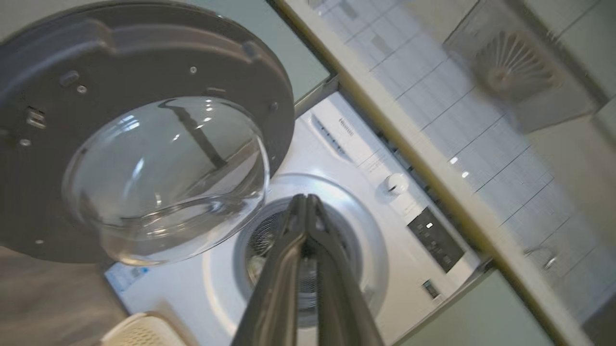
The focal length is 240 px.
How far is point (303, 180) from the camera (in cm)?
60.6
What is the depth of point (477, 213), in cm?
53.4
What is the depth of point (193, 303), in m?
0.60
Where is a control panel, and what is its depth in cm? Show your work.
Location: (435, 238)
Opposite edges: (417, 216), (456, 263)
Size in pixels = sqrt((456 - 417)**2 + (263 - 216)**2) = 61 px
Real size ~ 14.5 cm
Distance from the camera = focal length * real size / size in pixels = 240 * 14.5 / 61 = 57.0 cm
